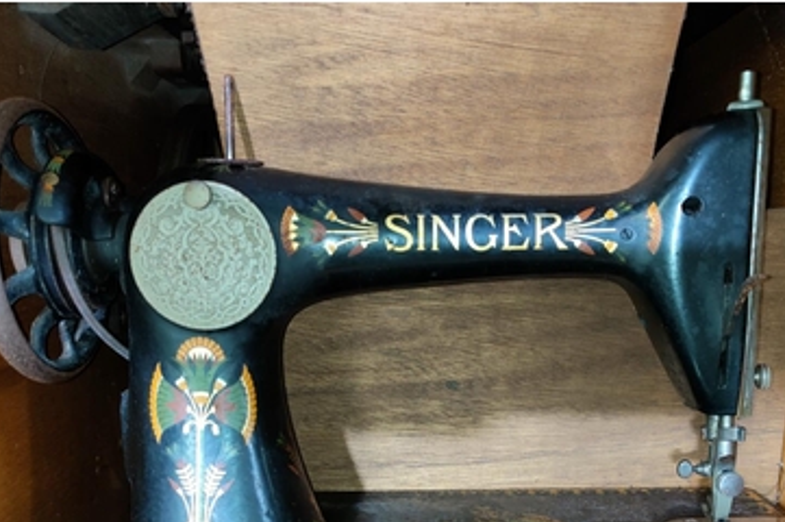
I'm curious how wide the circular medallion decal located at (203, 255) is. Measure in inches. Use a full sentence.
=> The circular medallion decal located at (203, 255) is roughly 2.7 inches across.
